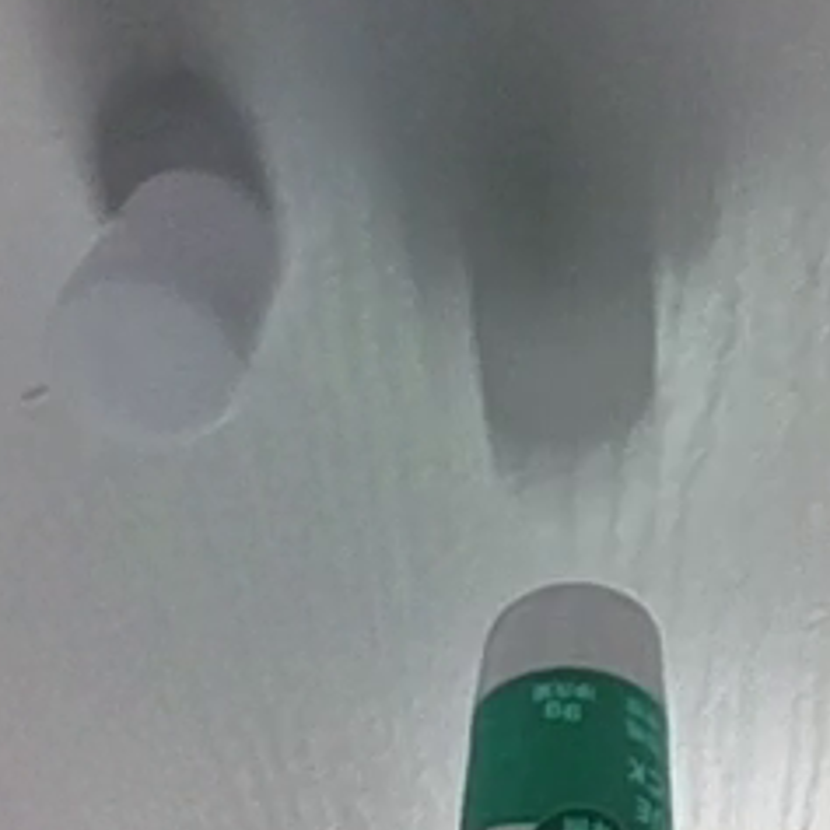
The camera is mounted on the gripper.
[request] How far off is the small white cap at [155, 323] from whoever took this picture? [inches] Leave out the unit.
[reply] 4.2
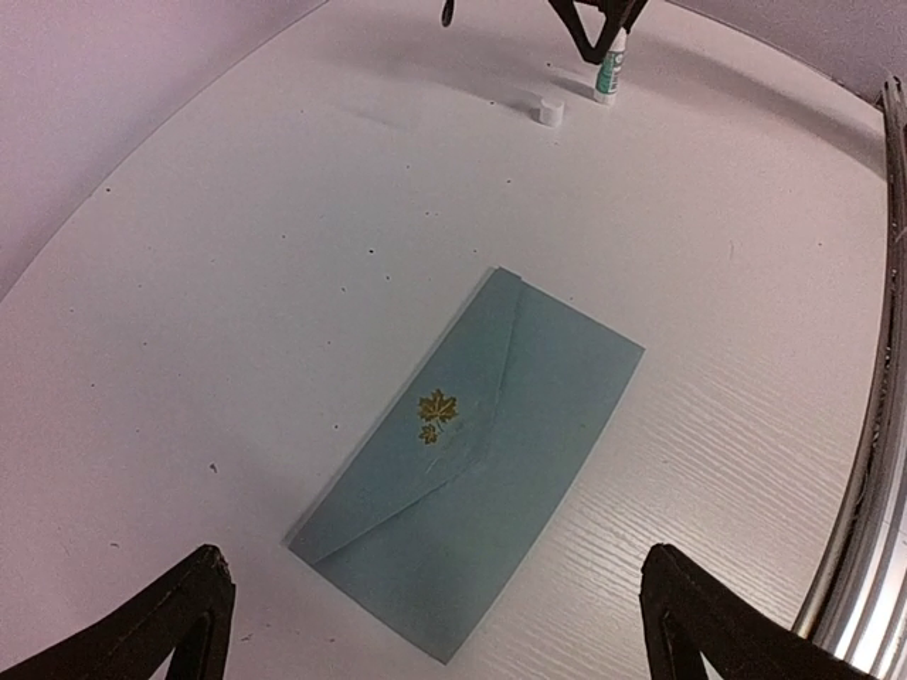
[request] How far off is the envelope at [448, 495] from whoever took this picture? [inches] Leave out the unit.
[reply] 10.2
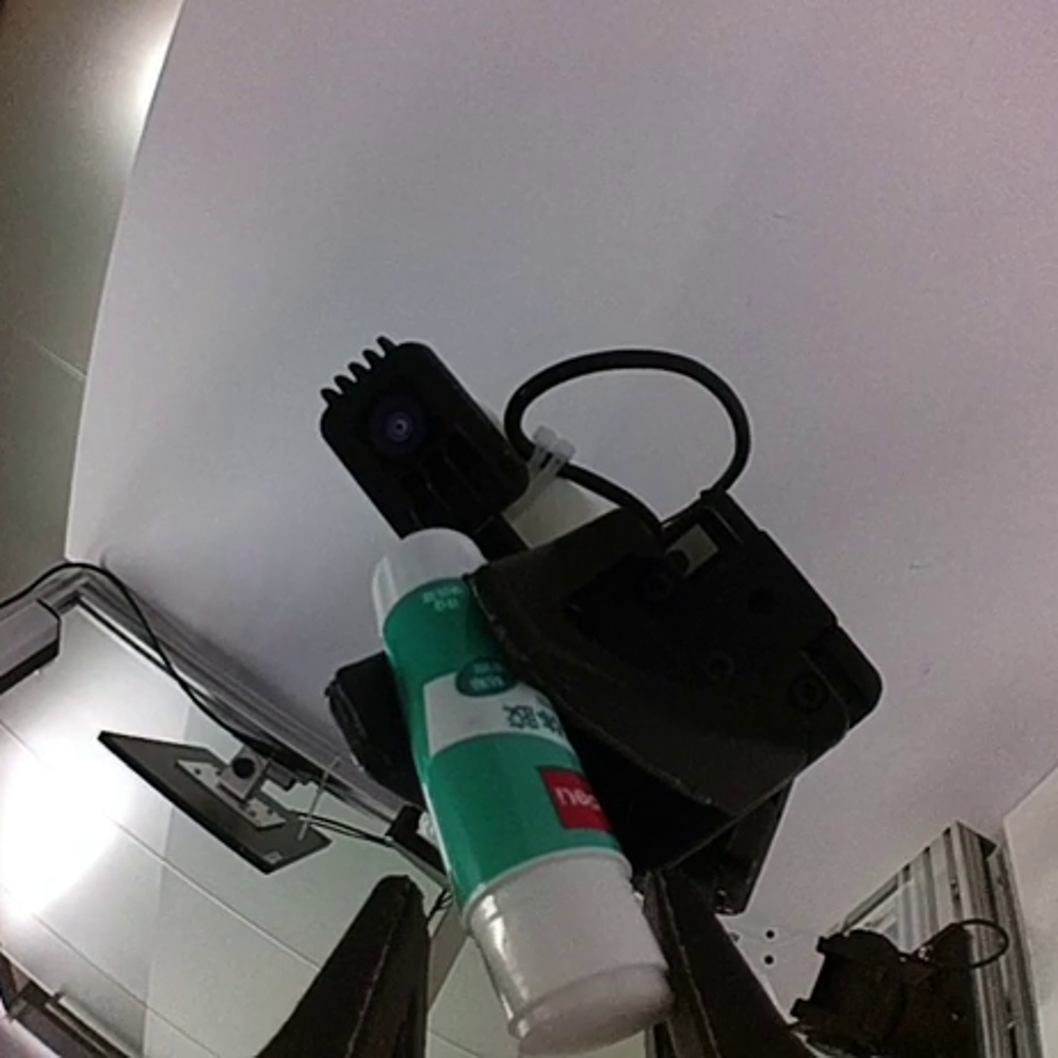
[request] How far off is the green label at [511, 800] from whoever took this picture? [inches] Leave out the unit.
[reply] 3.3
